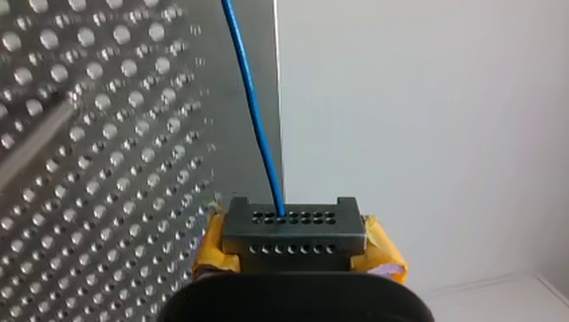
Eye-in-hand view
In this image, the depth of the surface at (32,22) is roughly 9.0 inches.
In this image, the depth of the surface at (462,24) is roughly 38.1 inches.
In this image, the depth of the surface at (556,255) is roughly 55.8 inches.
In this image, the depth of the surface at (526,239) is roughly 53.3 inches.
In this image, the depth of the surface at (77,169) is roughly 10.7 inches.
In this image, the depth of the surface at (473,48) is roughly 39.5 inches.
